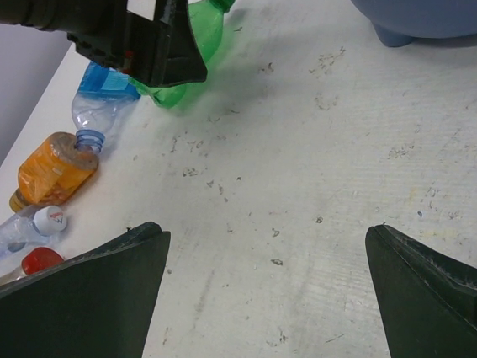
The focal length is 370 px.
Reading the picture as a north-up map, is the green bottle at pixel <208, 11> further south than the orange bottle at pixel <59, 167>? No
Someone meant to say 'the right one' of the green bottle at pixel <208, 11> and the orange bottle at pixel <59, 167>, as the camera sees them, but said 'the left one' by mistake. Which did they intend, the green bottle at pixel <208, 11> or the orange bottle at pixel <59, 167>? The green bottle
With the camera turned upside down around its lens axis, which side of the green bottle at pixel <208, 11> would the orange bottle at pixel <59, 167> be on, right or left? Right
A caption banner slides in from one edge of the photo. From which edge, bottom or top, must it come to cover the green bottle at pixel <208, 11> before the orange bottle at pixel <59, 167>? Top
